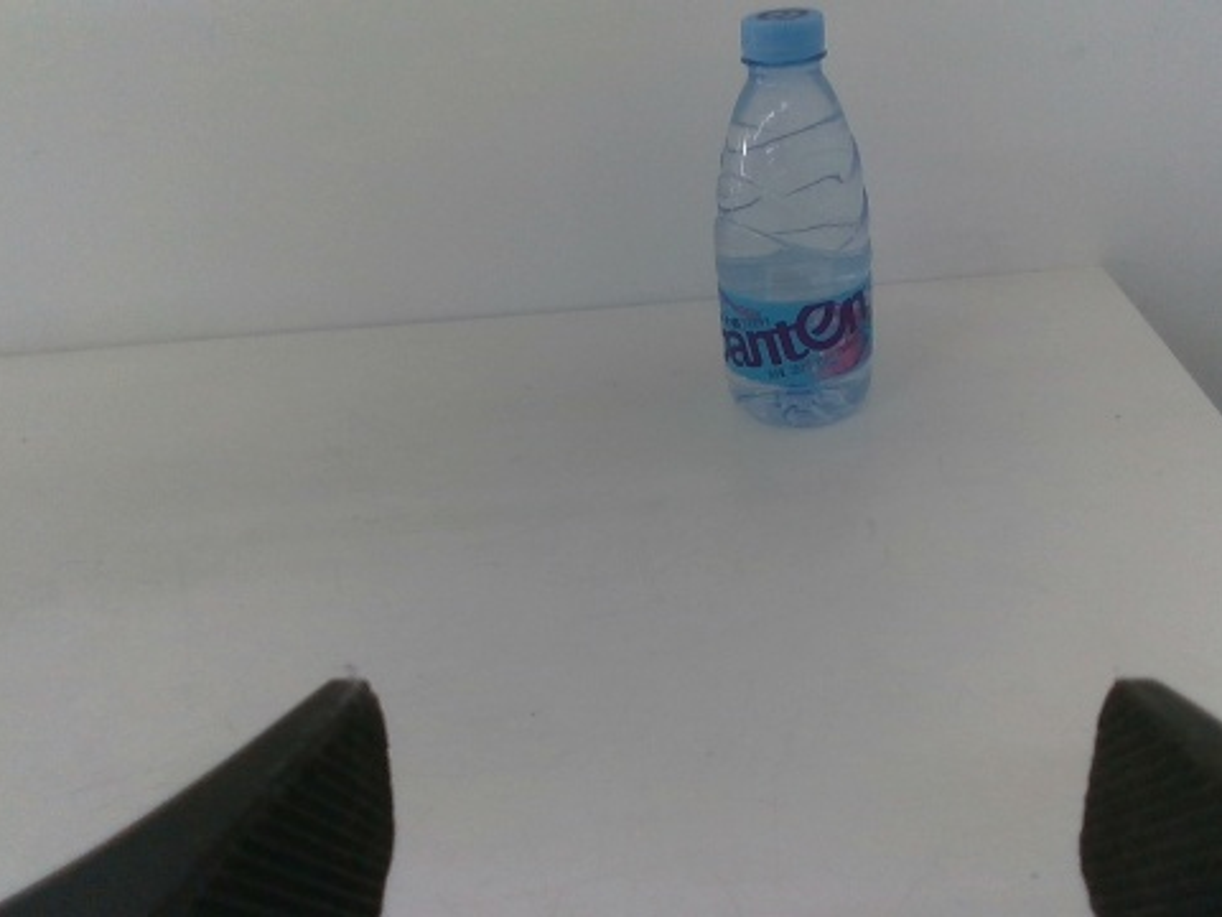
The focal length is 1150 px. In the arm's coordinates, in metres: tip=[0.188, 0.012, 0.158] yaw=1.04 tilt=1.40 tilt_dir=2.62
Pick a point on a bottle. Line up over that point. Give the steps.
Bottle: at (793, 202)
Spot straight below the gripper: below the picture
Error right in the picture: about 0.034 m
Error up in the picture: about 0.348 m
Picture right, in the arm's axes = (cos(yaw), sin(yaw)) = (cos(1.04), sin(1.04)) = (0.506, 0.862)
Picture up, in the arm's axes = (-sin(yaw), cos(yaw)) = (-0.862, 0.506)
Move = error right * picture right + error up * picture up = 0.034 * (0.506, 0.862) + 0.348 * (-0.862, 0.506) = (-0.283, 0.205) m
New position = tip + move = (0.188, 0.012) + (-0.283, 0.205) = (-0.095, 0.217) m
Length of the move = sqrt((-0.283)^2 + 0.205^2) = 0.349 m
Lined up before the move (within 0.02 m)? 0.349 >= 0.02, so no
